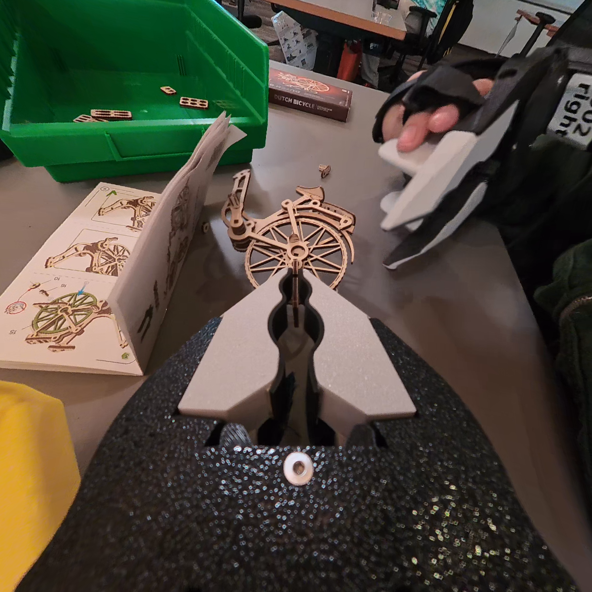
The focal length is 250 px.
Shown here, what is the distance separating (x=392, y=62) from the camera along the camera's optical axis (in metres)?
2.751

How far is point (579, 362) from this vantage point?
0.509 feet

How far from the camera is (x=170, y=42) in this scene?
0.368 metres

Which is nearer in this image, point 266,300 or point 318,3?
point 266,300

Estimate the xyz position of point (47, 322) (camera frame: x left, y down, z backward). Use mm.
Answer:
(147, 16, -147)

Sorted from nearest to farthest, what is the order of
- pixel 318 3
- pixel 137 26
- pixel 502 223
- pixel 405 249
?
1. pixel 405 249
2. pixel 502 223
3. pixel 137 26
4. pixel 318 3

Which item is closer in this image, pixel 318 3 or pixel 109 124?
pixel 109 124

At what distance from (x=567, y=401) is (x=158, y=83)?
0.594m

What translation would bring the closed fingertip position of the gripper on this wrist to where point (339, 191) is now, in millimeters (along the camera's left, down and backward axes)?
(-51, -109, -142)

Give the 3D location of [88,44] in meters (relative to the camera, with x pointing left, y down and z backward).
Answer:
(0.280, -0.339, -0.335)

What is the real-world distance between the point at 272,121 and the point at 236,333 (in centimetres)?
39.0

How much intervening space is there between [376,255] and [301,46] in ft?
9.230

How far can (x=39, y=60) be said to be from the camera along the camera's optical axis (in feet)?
1.007

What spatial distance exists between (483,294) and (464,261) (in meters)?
0.041

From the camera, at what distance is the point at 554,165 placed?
24.8cm

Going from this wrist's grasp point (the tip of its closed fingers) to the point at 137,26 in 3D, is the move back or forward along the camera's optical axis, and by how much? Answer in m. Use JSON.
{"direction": "forward", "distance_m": 0.189}

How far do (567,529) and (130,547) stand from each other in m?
0.225

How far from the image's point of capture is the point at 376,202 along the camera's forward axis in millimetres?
294

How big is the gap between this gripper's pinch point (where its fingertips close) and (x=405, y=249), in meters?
0.079

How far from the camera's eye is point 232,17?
25.2 centimetres

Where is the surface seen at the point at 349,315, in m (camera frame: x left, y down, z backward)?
(-0.021, 0.008, -0.097)

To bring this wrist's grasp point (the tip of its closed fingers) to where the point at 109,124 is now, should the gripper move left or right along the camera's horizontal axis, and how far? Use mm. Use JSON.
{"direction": "left", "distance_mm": 150}

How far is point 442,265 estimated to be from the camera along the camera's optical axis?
25.0cm

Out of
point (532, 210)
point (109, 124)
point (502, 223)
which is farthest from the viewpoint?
point (502, 223)

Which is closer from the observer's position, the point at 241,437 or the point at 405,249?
the point at 241,437

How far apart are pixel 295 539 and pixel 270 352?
0.046 metres

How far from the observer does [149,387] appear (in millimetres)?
69
